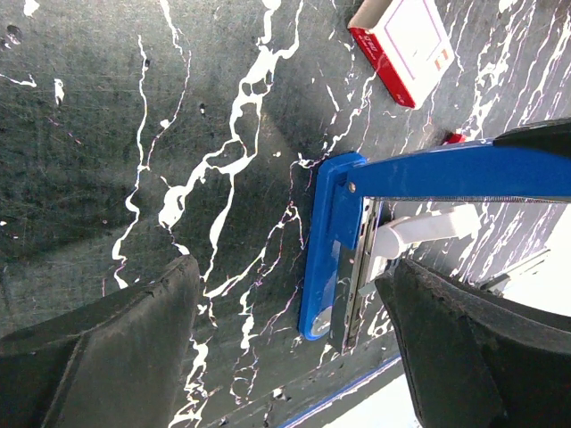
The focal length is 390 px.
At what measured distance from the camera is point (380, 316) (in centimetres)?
38.0

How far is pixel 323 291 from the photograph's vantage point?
26.8 centimetres

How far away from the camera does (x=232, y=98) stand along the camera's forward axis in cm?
16.5

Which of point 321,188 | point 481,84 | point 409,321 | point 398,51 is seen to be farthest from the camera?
point 481,84

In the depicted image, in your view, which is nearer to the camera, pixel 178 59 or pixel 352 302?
pixel 178 59

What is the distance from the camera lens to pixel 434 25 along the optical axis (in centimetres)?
19.6

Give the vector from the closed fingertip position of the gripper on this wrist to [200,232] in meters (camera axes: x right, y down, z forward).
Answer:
(-0.045, -0.010, 0.040)

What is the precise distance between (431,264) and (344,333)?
0.177 metres

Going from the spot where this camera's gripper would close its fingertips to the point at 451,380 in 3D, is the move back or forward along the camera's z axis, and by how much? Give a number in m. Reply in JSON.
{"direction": "back", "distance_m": 0.059}

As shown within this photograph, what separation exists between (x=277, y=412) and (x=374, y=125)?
0.263m

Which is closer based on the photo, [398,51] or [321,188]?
[398,51]

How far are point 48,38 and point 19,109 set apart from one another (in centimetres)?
2.3

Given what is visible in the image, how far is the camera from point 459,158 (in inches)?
5.98

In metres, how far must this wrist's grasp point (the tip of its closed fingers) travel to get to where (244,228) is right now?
0.063

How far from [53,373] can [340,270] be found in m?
0.197

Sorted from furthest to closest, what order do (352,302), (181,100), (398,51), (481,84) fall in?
(481,84) → (352,302) → (398,51) → (181,100)

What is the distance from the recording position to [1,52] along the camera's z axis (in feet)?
0.370

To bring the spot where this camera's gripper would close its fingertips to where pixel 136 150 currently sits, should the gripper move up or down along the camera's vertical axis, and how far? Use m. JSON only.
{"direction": "up", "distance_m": 0.044}

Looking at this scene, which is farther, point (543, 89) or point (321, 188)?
point (543, 89)

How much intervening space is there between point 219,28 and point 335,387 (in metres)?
0.364

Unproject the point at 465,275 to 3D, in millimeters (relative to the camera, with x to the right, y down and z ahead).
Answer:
(235, 80, 492)

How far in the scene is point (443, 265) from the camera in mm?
423

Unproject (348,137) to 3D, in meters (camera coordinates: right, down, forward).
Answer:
(0.037, -0.044, 0.222)

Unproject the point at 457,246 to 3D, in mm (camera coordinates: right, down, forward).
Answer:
(191, 36, 420)

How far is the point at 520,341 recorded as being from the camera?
0.065 meters

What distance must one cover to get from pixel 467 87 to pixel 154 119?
0.748ft

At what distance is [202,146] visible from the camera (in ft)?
0.548
